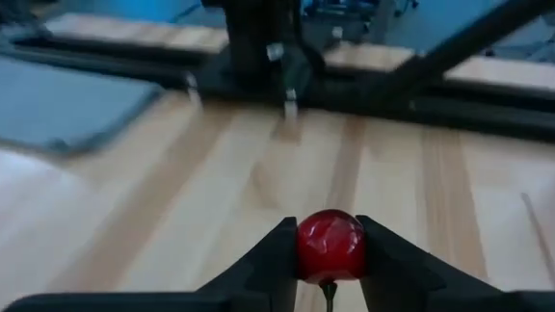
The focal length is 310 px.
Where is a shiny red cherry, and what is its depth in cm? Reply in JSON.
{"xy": [330, 231], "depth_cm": 9.0}
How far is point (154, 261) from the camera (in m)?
0.201
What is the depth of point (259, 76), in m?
0.322
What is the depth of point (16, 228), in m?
0.219
